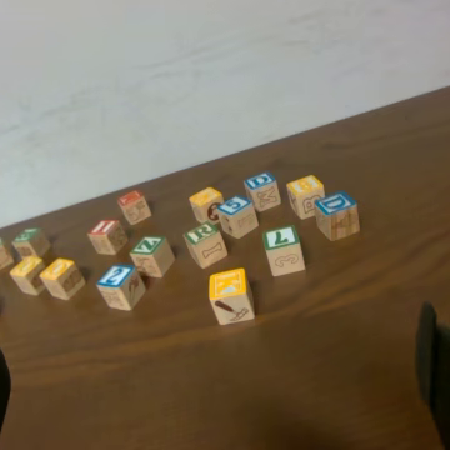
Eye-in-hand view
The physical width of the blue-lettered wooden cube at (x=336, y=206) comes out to 3.7 cm.
